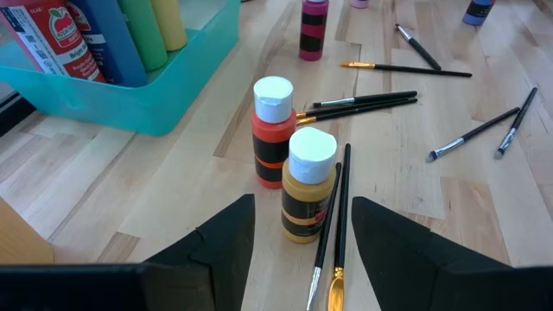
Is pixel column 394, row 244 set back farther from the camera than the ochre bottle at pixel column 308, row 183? No.
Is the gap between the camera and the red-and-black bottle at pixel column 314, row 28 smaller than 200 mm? No.
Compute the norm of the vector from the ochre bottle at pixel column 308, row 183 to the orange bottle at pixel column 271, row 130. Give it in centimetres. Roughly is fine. 5 cm.
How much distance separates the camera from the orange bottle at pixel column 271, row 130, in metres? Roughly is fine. 0.21 m.
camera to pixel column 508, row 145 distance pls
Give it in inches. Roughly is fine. 11 in.
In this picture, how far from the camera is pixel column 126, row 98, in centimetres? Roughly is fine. 26 cm.
